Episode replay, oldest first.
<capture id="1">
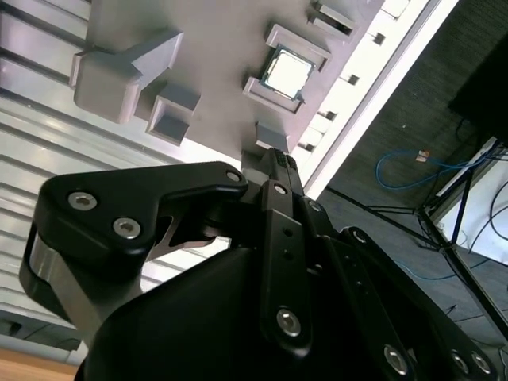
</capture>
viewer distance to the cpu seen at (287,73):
0.275 m
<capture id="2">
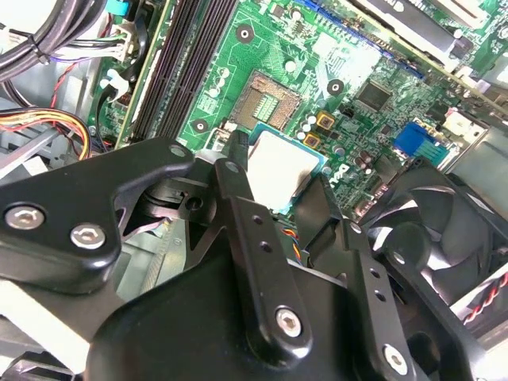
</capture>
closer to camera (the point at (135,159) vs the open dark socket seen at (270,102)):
the point at (135,159)
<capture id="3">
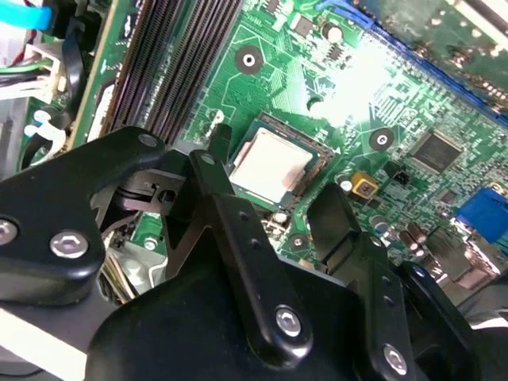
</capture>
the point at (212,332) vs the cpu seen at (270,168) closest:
the point at (212,332)
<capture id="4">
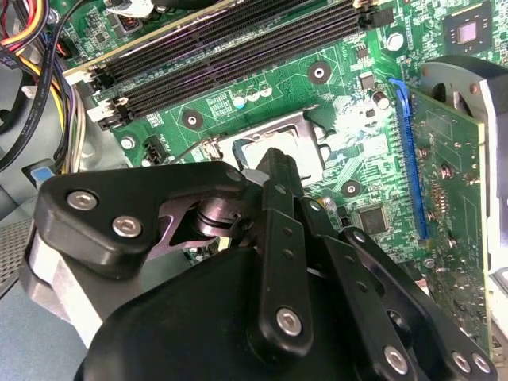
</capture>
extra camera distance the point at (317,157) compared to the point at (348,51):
0.026 m
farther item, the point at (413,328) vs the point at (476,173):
the point at (476,173)
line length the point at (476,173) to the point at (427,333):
0.064 m
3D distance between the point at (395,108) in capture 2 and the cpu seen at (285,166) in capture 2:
0.141 m
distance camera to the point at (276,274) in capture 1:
0.076 m
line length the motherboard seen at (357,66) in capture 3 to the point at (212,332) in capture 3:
0.126 m
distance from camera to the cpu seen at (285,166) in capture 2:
0.150 m
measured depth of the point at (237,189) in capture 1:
0.111 m
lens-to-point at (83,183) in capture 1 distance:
0.080 m
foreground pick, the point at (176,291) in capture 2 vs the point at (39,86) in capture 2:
the point at (176,291) in capture 2
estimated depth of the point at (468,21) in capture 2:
0.204 m
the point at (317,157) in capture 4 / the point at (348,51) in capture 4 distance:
0.059 m
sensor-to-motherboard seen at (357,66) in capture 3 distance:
0.139 m
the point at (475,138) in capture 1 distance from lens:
1.233 m
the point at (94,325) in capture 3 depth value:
0.061 m
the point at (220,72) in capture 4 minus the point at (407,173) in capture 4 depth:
-0.028 m
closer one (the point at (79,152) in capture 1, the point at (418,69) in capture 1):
the point at (79,152) in capture 1
